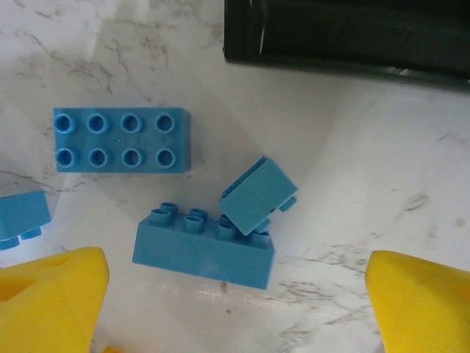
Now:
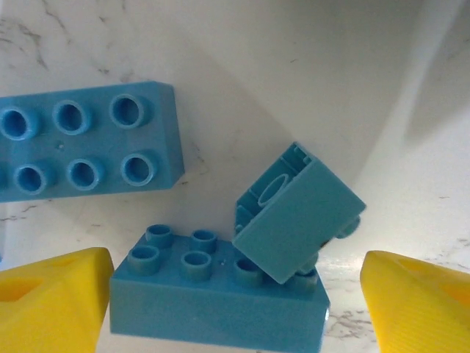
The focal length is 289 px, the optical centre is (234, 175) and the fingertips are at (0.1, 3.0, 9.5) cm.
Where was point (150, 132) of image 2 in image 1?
[176, 136]
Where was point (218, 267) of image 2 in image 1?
[207, 229]
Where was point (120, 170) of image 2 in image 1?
[155, 157]
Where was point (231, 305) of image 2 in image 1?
[214, 248]
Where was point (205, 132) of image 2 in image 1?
[208, 144]
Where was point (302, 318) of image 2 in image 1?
[257, 261]
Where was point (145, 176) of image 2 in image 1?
[169, 162]
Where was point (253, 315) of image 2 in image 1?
[227, 256]
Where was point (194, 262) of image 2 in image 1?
[193, 220]
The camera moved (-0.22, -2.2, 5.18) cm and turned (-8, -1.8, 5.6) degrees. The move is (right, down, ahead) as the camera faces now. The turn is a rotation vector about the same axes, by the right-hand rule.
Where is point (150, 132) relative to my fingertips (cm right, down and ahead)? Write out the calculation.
Same point in image 1: (176, 136)
Lens distortion: small
Corrected for the turn = (176, 136) rotated by (8, 1.8, -5.6) degrees = (178, 100)
Shift in y = 100 - 132 = -32 px
Pixels from centre = 100 - 175 = -75 px
Depth = (focal length · move down - pixels from centre · move ahead) / shift = (289 · (-2.2) - (-75) · 5.18) / (-32) = (-635.8 - (-388.5)) / (-32) = -247.3 / (-32) = 7.7 cm
Right of the camera = (x - centre x) · depth / focal length = (150 - 234) · 7.7 / 289 = -2.2 cm
Down from the camera = (y - centre y) · depth / focal length = (132 - 175) · 7.7 / 289 = -1.1 cm
From the fingertips = (right, down, depth) - fingertips = (-2.2, -1.1, 7.7) - (0.1, 3.0, 9.5) = (-2.3, -4.1, -1.8) cm
If I closed now, would that point be between the fingertips? no
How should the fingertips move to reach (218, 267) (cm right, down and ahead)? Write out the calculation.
Same point in image 1: (207, 229)
Lens distortion: small
Corrected for the turn = (207, 229) rotated by (8, 1.8, -5.6) degrees = (220, 190)
Shift in y = 190 - 267 = -77 px
Pixels from centre = 190 - 175 = 15 px
Depth = (focal length · move down - pixels from centre · move ahead) / shift = (289 · (-2.2) - 15 · 5.18) / (-77) = (-635.8 - 77.7) / (-77) = -713.5 / (-77) = 9.3 cm
Right of the camera = (x - centre x) · depth / focal length = (218 - 234) · 9.3 / 289 = -0.5 cm
Down from the camera = (y - centre y) · depth / focal length = (267 - 175) · 9.3 / 289 = 3.0 cm
From the fingertips = (right, down, depth) - fingertips = (-0.5, 3.0, 9.3) - (0.1, 3.0, 9.5) = (-0.6, 0.0, -0.2) cm
If I closed now, would that point be between the fingertips? yes
